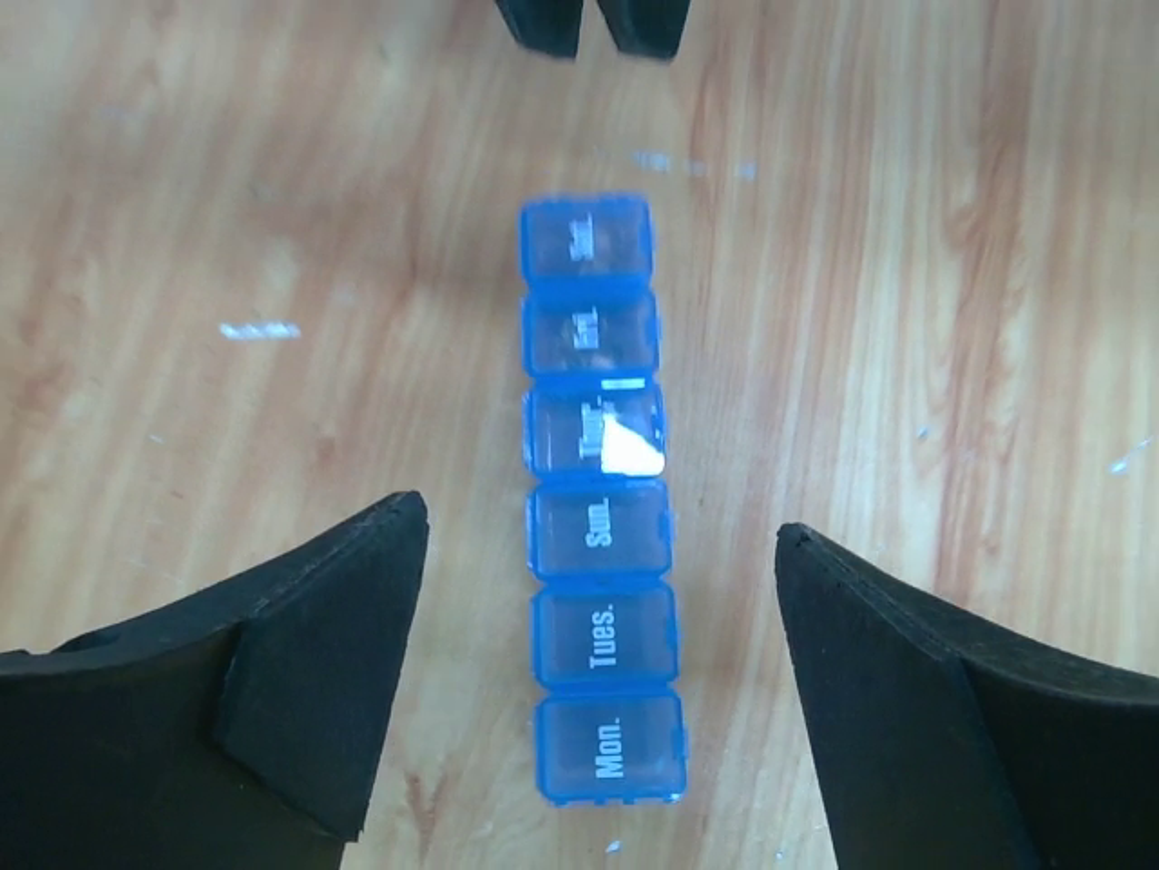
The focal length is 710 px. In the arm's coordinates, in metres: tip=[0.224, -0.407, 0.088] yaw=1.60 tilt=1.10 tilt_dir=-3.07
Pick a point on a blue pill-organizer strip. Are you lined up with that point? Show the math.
Blue pill-organizer strip: at (605, 626)
Going straight down, the gripper lands at: (601, 546)
Gap right in the picture: about 0.001 m
Gap up in the picture: about -0.021 m
Picture right, in the arm's axes = (cos(yaw), sin(yaw)) = (cos(1.60), sin(1.60)) = (-0.029, 1.000)
Picture up, in the arm's axes = (-sin(yaw), cos(yaw)) = (-1.000, -0.029)
Move = gap right * picture right + gap up * picture up = 0.001 * (-0.029, 1.000) + (-0.021) * (-1.000, -0.029) = (0.021, 0.002) m
New position = tip + move = (0.224, -0.407) + (0.021, 0.002) = (0.245, -0.405) m
Length of the move = sqrt(0.021^2 + 0.002^2) = 0.021 m
Lined up (within 0.02 m)? 0.021 >= 0.02, so no
